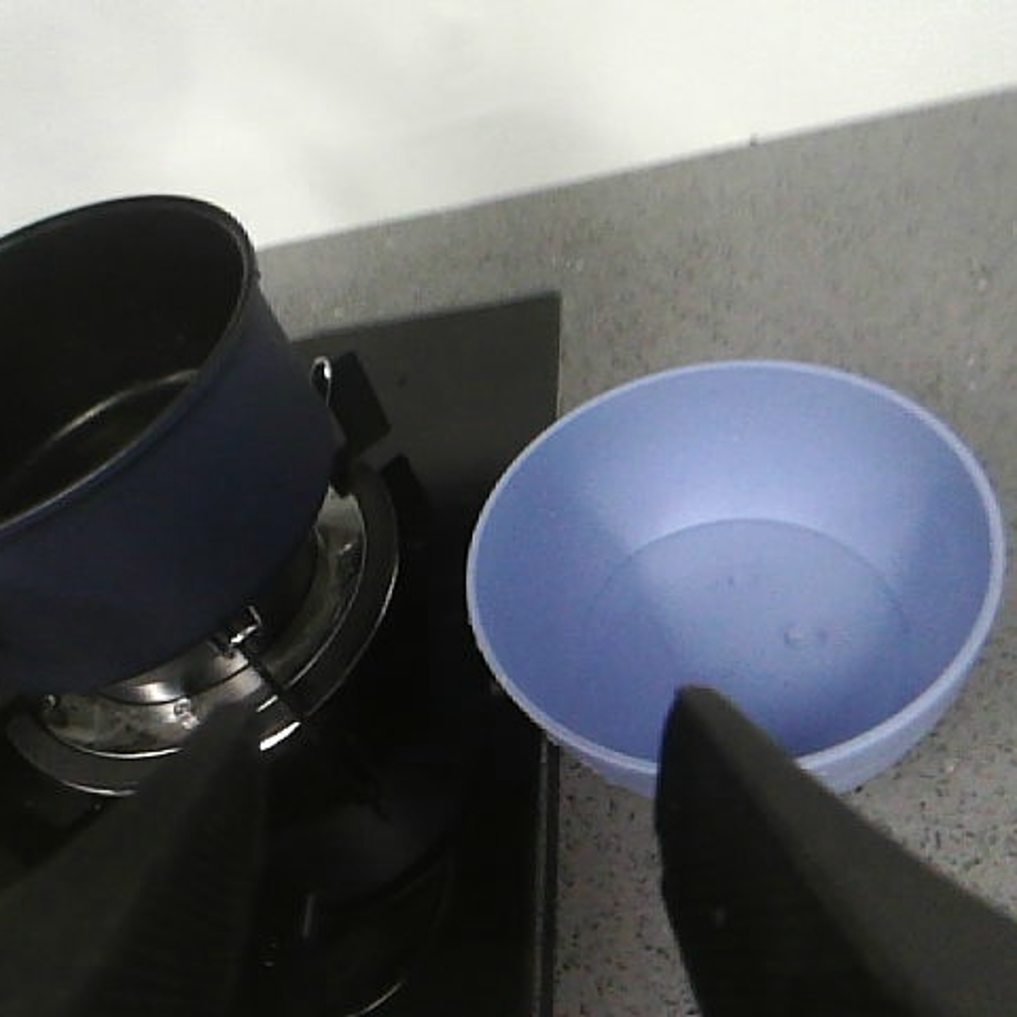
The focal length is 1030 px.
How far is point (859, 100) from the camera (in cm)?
53.5
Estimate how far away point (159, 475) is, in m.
0.303
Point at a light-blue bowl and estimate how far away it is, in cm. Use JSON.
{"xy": [765, 530], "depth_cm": 36.5}
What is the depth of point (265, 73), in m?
0.547
